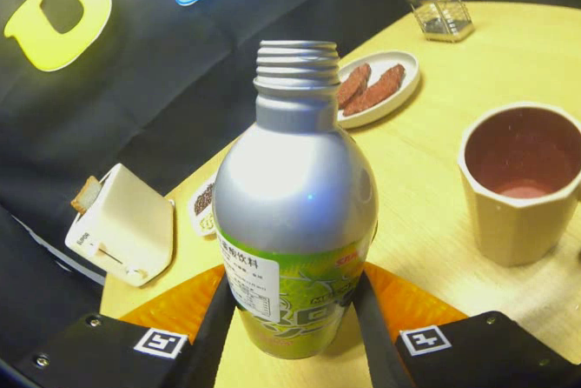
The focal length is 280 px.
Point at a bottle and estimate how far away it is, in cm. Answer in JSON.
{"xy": [293, 204], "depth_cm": 8.2}
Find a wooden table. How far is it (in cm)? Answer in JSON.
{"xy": [512, 300], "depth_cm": 13.6}
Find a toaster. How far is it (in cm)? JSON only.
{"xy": [126, 226], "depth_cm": 33.7}
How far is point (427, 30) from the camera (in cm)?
47.4
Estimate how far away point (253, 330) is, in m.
0.12
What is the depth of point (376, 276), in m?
0.12
